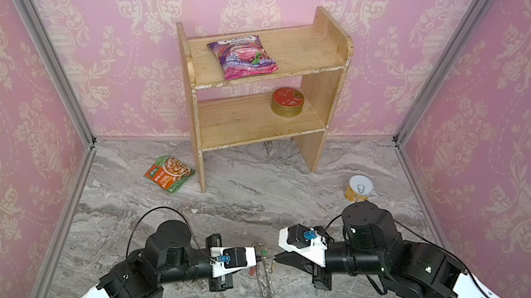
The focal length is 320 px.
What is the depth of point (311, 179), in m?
1.115
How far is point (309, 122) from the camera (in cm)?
98.9
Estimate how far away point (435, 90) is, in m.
1.066
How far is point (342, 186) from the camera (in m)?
1.091
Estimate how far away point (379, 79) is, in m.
1.067
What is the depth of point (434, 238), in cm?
97.4
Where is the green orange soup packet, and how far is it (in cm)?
(169, 173), 110.7 cm
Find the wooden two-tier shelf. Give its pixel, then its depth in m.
(321, 53), 0.837 m
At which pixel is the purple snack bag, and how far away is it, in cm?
(240, 56), 77.0 cm
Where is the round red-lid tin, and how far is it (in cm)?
(286, 102), 98.9 cm
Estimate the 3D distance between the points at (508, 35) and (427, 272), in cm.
72.0
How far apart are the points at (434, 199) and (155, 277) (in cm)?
97.6
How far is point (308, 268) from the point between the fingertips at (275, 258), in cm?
7.3
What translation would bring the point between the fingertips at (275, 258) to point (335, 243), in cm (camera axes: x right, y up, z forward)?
9.4, 4.6, -7.1
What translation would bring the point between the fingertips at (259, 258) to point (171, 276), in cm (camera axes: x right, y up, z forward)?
-15.9, -0.9, -8.3
